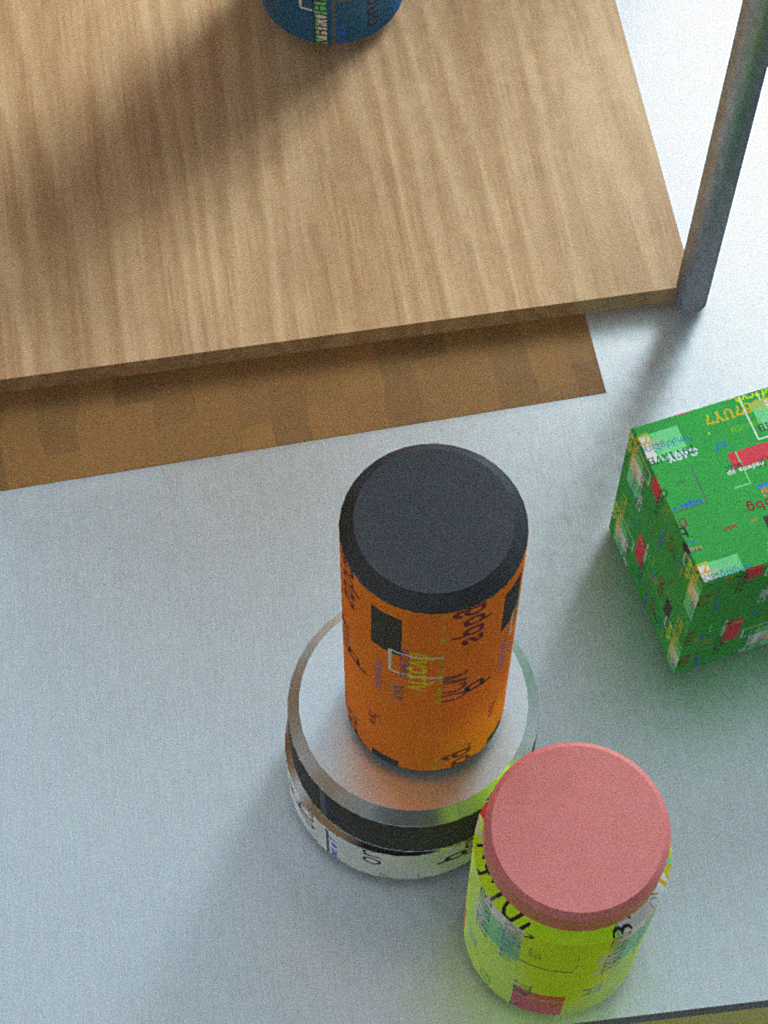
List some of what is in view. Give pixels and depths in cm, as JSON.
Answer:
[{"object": "jar", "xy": [565, 877], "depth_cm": 61.8}]

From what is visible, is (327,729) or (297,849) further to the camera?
(297,849)

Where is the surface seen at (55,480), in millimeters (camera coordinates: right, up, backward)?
(-129, 12, -808)

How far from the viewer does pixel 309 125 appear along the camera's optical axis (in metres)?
0.874

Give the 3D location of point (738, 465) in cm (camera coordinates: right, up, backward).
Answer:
(12.4, 1.6, -72.2)

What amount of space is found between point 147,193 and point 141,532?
0.153 meters

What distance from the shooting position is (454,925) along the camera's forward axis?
72.7cm

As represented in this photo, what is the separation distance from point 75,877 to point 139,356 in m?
0.212

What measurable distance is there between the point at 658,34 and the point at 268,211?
0.198 metres

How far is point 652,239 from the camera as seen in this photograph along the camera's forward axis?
0.848m

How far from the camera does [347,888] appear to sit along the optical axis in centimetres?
73.3

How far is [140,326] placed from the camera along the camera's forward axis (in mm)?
828

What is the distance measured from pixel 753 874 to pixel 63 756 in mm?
253

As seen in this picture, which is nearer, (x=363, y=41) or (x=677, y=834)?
(x=677, y=834)

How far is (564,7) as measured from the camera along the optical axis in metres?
0.904

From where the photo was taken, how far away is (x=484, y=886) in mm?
637

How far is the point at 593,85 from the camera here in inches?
34.82

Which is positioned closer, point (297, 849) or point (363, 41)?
point (297, 849)
